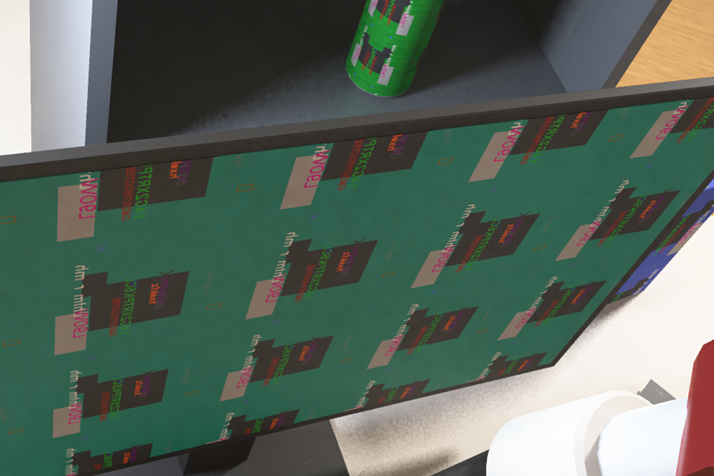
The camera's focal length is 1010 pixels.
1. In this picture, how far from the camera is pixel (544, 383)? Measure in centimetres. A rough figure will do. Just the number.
98
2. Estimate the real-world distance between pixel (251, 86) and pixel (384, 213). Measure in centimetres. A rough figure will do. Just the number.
23
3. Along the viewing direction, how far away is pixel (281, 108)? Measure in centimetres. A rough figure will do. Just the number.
74
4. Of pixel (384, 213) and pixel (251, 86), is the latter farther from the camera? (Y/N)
Y
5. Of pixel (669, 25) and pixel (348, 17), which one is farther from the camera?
pixel (669, 25)
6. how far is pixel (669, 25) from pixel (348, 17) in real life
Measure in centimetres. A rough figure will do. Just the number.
232
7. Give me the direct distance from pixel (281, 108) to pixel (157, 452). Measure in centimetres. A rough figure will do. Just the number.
27
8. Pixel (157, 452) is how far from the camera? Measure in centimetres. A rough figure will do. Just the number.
74
